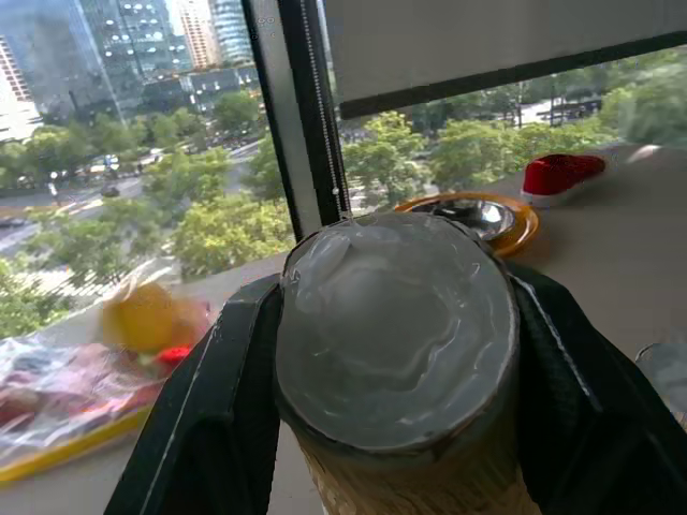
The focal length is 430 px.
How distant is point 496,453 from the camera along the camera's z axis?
0.230 ft

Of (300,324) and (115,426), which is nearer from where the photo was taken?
(300,324)

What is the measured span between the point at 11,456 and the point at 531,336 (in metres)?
0.417

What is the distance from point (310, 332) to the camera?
0.270ft

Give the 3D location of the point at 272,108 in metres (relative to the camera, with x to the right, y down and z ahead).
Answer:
(-0.150, -0.318, 0.881)

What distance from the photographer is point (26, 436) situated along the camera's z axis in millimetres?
343

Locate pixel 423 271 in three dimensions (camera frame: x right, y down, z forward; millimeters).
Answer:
(16, 2, 84)

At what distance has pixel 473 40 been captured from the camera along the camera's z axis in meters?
0.867

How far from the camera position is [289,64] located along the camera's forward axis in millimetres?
770

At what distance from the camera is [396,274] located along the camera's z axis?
0.085m

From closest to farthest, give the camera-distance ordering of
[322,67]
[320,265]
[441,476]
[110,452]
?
1. [441,476]
2. [320,265]
3. [110,452]
4. [322,67]

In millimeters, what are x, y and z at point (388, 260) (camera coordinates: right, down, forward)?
(9, 0, 87)

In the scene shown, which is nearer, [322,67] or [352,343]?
[352,343]

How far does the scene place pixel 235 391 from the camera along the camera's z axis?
0.061m

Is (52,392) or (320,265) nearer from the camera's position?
(320,265)

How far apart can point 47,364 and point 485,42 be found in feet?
3.072

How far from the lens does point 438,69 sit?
0.882 meters

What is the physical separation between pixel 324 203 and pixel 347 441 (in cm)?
86.7

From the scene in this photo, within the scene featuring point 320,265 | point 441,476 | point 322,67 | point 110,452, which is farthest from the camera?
point 322,67

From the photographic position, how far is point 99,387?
363 mm

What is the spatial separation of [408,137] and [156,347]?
824 mm

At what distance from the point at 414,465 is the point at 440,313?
0.026 meters

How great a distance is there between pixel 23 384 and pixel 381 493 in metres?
0.427
